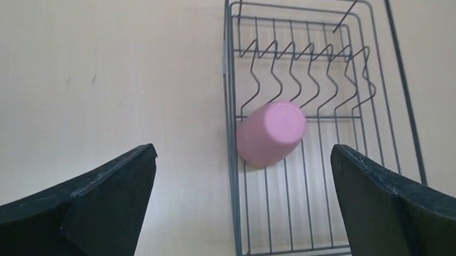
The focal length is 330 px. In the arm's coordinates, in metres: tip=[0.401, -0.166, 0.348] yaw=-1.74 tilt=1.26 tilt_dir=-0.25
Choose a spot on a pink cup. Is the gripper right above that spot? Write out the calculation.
Pink cup: at (271, 133)
Where the gripper would land: (197, 208)
Gap right in the picture ≈ 0.069 m
Gap up in the picture ≈ 0.072 m
Picture right, in the arm's axes = (cos(yaw), sin(yaw)) = (cos(-1.74), sin(-1.74)) = (-0.168, -0.986)
Picture up, in the arm's axes = (-sin(yaw), cos(yaw)) = (0.986, -0.168)
Move = gap right · picture right + gap up · picture up = 0.069 · (-0.168, -0.986) + 0.072 · (0.986, -0.168) = (0.059, -0.080) m
Target = tip + move = (0.401, -0.166) + (0.059, -0.080) = (0.460, -0.246) m
Distance to move = √(0.059² + (-0.080)²) = 0.099 m
Lined up (within 0.02 m)? 0.099 ≥ 0.02, so no
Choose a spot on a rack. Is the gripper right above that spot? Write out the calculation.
Rack: at (229, 77)
Where the gripper would land: (197, 208)
Gap right in the picture ≈ 0.036 m
Gap up in the picture ≈ 0.195 m
Picture right, in the arm's axes = (cos(yaw), sin(yaw)) = (cos(-1.74), sin(-1.74)) = (-0.168, -0.986)
Picture up, in the arm's axes = (-sin(yaw), cos(yaw)) = (0.986, -0.168)
Move = gap right · picture right + gap up · picture up = 0.036 · (-0.168, -0.986) + 0.195 · (0.986, -0.168) = (0.186, -0.068) m
Target = tip + move = (0.401, -0.166) + (0.186, -0.068) = (0.587, -0.234) m
Distance to move = √(0.186² + (-0.068)²) = 0.198 m
Lined up (within 0.02 m)? 0.198 ≥ 0.02, so no
